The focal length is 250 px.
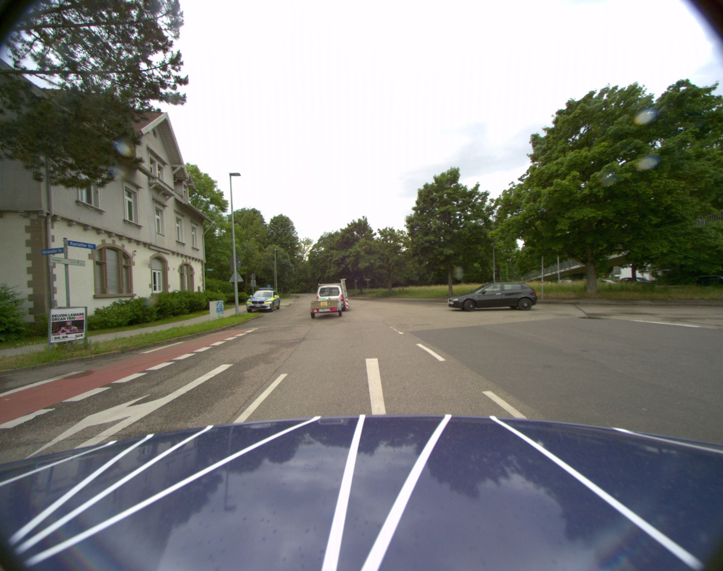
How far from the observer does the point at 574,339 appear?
671cm

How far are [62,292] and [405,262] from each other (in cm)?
2924

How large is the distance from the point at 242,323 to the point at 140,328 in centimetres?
421

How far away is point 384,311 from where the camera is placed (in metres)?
16.3

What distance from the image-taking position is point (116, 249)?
44.8ft

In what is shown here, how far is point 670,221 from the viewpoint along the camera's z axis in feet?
55.1

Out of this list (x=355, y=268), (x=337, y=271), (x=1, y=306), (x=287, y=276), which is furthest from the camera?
(x=287, y=276)

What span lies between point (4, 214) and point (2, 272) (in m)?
2.14

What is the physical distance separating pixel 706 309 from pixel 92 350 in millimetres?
24291

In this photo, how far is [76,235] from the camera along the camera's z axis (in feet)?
36.9

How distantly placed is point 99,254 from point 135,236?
2.73 m

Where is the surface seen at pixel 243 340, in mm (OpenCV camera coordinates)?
(-4098, 1771, 8681)

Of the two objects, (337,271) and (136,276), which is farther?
(337,271)

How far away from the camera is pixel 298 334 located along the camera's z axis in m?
9.18

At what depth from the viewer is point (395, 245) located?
31.1 meters

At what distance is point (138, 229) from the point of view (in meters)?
15.3

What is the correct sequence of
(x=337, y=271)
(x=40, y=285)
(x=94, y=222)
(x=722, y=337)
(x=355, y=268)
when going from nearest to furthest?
(x=722, y=337) → (x=40, y=285) → (x=94, y=222) → (x=355, y=268) → (x=337, y=271)

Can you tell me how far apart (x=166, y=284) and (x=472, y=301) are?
20.8 metres

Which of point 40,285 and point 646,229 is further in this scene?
point 646,229

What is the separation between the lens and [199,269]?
24.8 m

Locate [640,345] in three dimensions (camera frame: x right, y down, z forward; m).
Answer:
(6.45, 1.32, 5.90)

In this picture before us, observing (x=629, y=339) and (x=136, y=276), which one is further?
(x=136, y=276)

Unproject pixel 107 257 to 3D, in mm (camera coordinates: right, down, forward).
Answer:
(-13393, -1621, 13318)
